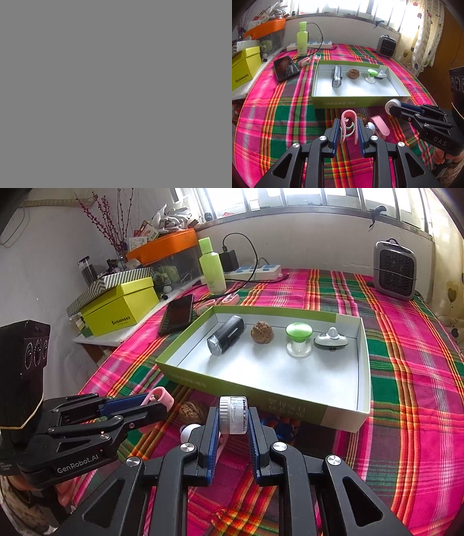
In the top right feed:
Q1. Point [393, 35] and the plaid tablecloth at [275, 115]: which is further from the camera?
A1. Point [393, 35].

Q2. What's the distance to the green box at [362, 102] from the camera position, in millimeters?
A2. 180 millimeters.

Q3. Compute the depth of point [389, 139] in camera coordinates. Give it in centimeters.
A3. 14.8 centimeters.

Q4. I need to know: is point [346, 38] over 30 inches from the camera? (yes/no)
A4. No.

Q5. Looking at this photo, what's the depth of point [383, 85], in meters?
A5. 0.259 meters.

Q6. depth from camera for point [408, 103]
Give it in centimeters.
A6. 22.9 centimeters.

